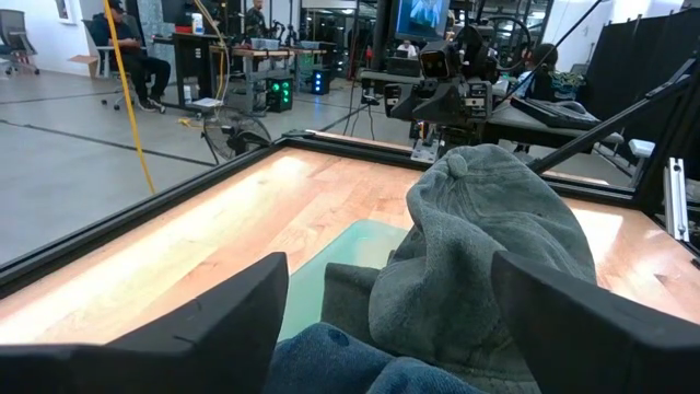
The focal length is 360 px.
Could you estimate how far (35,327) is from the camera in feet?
0.92

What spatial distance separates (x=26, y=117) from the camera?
363.1 cm

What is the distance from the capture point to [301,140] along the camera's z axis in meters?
0.81

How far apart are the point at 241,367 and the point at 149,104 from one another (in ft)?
17.57

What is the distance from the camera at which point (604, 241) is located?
1.720 ft

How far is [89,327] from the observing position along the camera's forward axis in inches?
11.23

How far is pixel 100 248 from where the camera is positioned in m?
0.38

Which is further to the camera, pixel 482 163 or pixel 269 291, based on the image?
pixel 482 163

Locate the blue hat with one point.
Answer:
[350,361]

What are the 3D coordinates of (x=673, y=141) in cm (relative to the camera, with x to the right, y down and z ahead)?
(56.3, -10.3, 61.6)

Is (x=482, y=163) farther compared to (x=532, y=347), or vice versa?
(x=482, y=163)

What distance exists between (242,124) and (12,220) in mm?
1474

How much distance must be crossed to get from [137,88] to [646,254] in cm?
534.1

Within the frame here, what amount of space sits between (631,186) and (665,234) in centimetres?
16.8

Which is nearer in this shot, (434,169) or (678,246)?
(434,169)

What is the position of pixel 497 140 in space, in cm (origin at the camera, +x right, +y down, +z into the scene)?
(45.1, -18.7, 110.4)

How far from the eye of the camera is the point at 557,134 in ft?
3.35

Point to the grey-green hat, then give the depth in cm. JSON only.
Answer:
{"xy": [481, 240], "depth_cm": 16.7}

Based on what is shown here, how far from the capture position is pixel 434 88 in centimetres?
55.4
